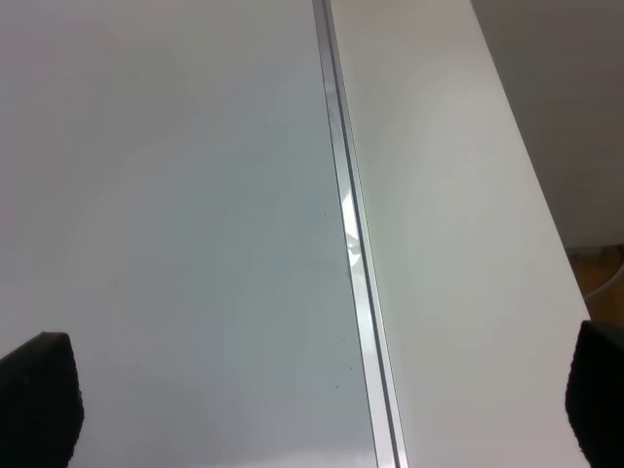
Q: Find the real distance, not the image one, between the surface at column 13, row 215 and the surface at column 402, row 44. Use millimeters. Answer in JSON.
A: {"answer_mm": 460}
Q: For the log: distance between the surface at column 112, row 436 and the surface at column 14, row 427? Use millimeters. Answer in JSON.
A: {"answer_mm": 328}
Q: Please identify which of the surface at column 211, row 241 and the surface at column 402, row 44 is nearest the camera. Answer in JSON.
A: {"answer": "surface at column 211, row 241"}
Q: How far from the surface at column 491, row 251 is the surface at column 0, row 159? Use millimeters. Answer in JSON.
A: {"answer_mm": 438}
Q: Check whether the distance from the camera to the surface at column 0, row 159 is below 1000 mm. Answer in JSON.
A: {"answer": true}
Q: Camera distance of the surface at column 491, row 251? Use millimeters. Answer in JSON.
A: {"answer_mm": 524}
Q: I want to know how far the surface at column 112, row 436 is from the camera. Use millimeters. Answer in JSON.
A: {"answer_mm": 395}
